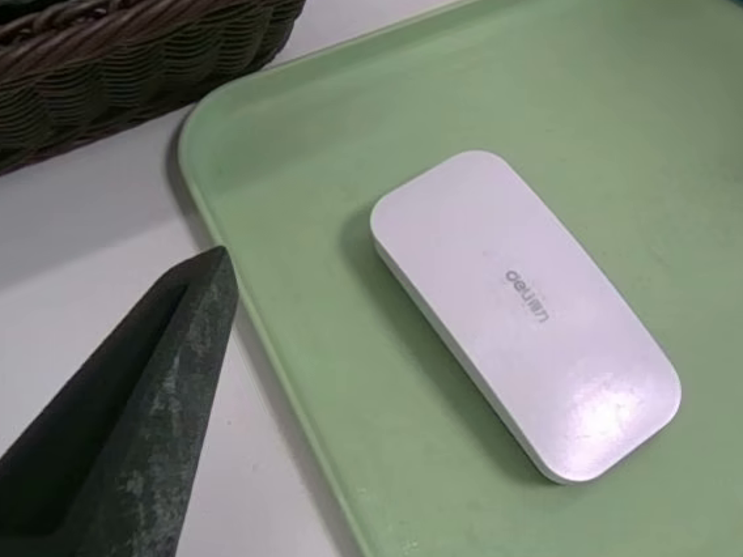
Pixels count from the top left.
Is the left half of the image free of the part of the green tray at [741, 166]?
Yes.
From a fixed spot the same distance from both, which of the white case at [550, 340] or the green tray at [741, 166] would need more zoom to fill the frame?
The white case.
